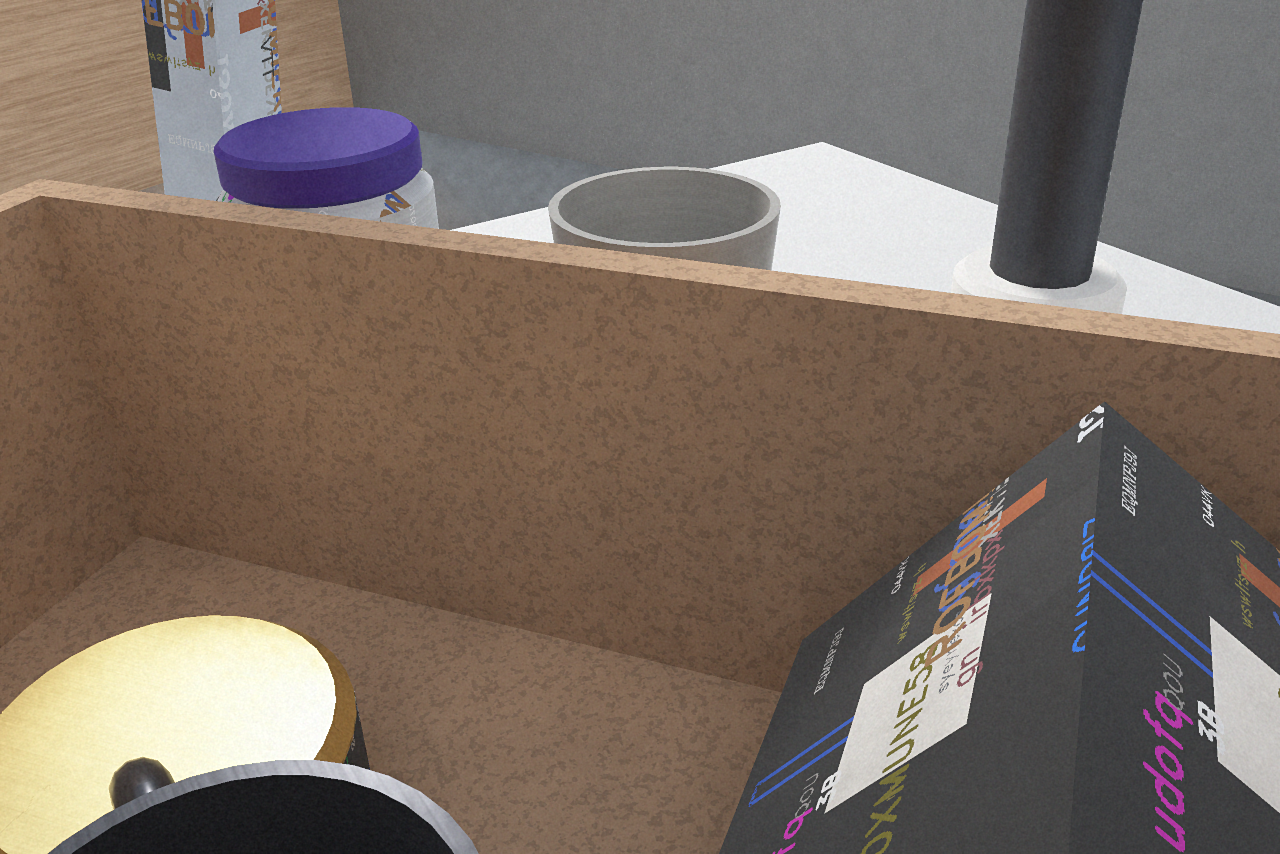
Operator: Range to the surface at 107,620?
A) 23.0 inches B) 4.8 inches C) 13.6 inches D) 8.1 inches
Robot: C)
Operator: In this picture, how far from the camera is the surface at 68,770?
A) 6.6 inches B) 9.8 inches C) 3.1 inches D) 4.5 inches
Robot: B)
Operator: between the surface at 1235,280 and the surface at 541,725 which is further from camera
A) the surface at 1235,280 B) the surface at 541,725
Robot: A)
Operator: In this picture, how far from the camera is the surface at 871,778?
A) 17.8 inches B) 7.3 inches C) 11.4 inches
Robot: B)
